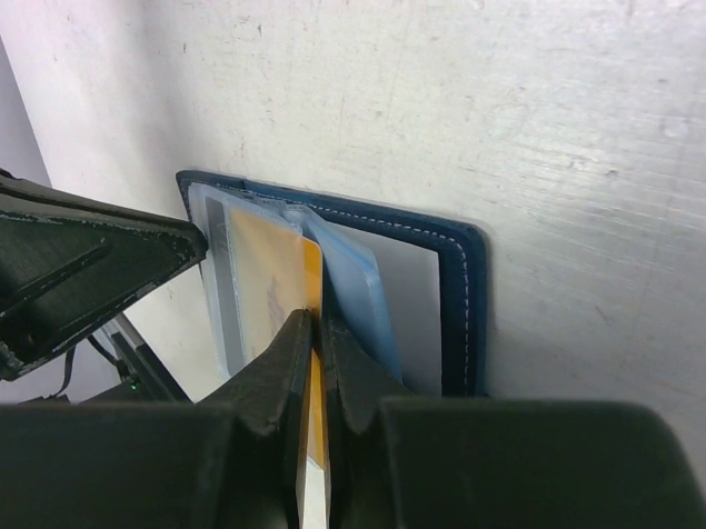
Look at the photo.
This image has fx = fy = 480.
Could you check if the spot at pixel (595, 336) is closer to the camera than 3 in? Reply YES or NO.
NO
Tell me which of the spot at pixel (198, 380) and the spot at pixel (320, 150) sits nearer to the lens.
the spot at pixel (320, 150)
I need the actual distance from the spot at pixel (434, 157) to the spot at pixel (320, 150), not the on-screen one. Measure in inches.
approx. 1.6 in
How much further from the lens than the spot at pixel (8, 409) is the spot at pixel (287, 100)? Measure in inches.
approx. 4.2 in
